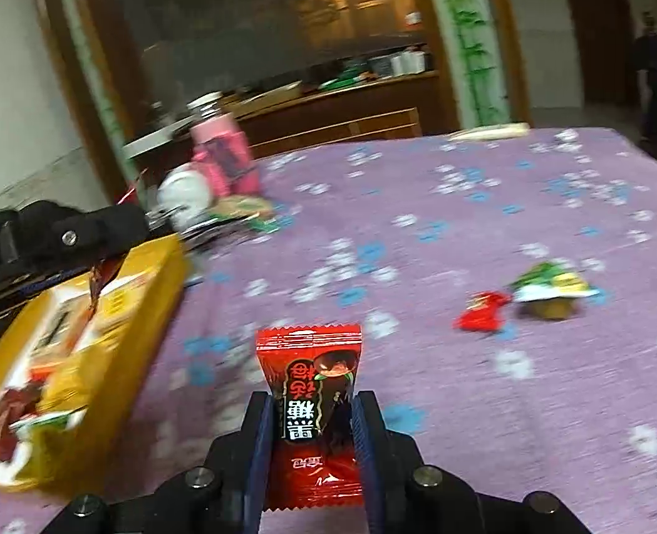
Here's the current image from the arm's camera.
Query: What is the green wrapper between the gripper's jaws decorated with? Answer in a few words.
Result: The wrapper is red, with printed writing.
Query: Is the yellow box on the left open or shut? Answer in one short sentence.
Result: The yellow box is open.
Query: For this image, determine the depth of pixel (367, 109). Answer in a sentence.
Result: I'd estimate 1.18 m.
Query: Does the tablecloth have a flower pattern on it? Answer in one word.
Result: Yes
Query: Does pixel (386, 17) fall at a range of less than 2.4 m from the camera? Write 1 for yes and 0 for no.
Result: 1
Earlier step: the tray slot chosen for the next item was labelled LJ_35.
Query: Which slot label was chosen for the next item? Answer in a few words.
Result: Slot LJ_35
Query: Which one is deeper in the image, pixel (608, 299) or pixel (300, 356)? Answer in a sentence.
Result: The farther one is pixel (608, 299).
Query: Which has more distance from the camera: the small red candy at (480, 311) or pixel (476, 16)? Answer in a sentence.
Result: The more distant is pixel (476, 16).
